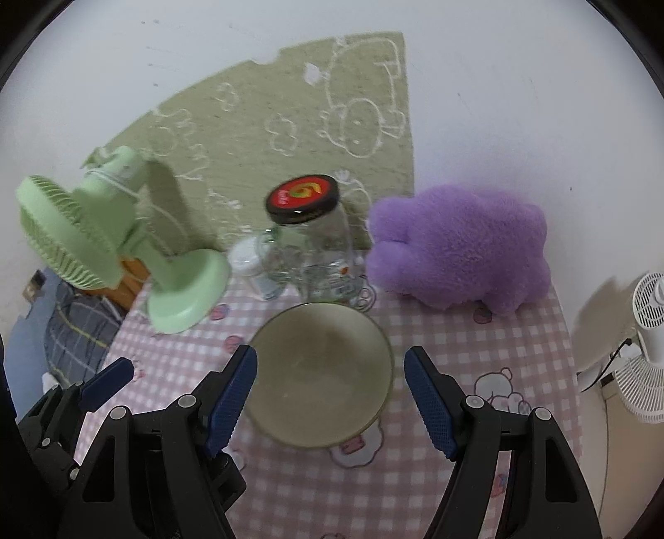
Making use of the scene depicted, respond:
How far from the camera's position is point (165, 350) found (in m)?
0.311

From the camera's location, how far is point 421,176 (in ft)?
0.868

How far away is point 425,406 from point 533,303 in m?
0.266

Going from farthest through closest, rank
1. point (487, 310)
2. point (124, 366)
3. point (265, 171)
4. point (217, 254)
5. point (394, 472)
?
point (217, 254) → point (265, 171) → point (487, 310) → point (394, 472) → point (124, 366)

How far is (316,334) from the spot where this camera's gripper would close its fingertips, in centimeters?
9.9

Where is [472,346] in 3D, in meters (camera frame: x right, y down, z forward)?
(0.150, 0.066, 0.234)

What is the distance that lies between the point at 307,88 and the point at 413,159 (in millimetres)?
139

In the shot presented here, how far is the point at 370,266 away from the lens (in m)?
0.283

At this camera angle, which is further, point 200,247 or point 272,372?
point 200,247

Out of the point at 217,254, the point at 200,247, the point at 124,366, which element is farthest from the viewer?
the point at 200,247

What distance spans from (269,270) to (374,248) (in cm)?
12.4

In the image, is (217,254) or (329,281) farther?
(217,254)

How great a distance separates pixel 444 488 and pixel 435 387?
170 millimetres

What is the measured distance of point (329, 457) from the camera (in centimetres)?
19.6

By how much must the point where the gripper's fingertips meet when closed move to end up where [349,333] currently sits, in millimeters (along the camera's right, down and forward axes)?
(15, 5, 86)

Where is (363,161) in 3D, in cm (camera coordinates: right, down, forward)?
(3.8, -14.0, 26.6)

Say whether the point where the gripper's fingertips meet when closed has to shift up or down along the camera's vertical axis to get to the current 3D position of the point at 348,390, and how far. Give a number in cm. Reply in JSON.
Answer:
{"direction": "down", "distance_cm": 5.5}

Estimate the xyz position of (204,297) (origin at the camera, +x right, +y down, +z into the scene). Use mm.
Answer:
(-184, 19, 343)

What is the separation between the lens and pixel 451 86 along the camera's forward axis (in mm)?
174

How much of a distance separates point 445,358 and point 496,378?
2.43 inches

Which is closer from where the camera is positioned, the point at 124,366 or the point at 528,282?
the point at 124,366

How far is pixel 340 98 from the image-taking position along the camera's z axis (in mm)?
212

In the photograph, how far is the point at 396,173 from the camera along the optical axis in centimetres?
26.9

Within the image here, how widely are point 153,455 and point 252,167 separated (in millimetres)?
319

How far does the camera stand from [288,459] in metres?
0.200

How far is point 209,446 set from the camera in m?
0.061

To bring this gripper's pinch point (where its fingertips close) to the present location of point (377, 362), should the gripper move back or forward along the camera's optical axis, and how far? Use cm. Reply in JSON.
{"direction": "forward", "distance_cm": 6.2}
